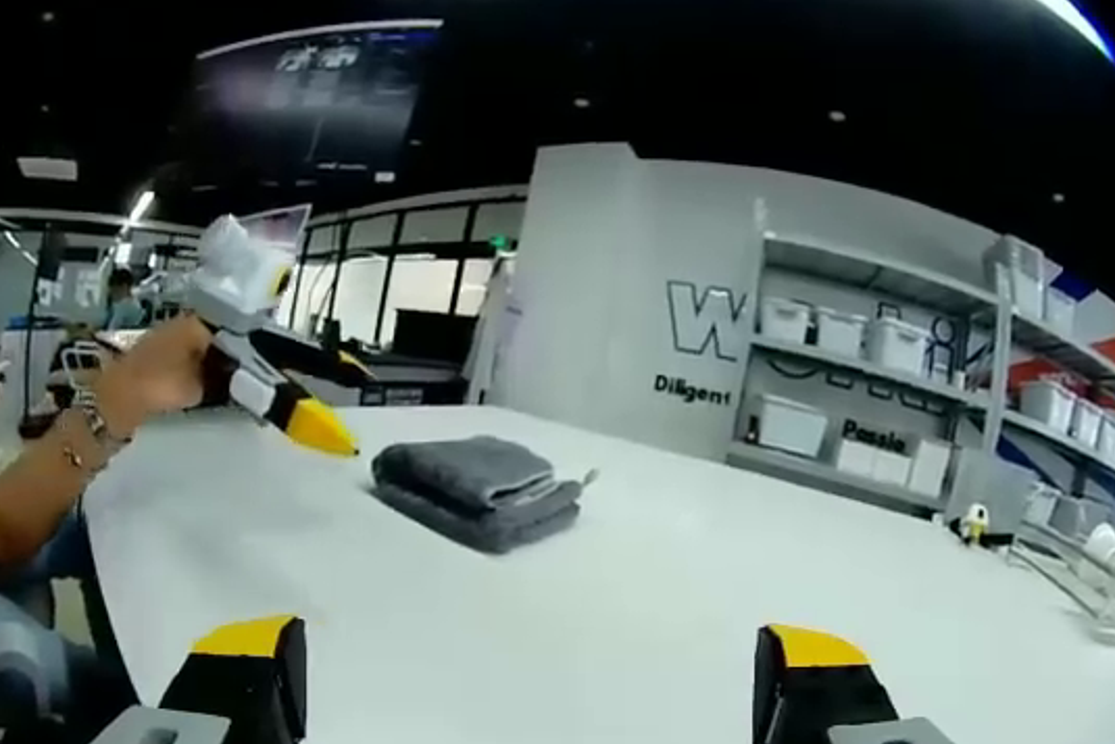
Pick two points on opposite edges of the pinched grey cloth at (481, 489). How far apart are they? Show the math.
Physical size ≈ 21.3 cm
Edges: (388, 446), (563, 528)
Apparent size = √((563 − 388)² + (528 − 446)²) = 193 px
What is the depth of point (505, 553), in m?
0.396
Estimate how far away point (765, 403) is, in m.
2.097
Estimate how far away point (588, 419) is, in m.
3.002
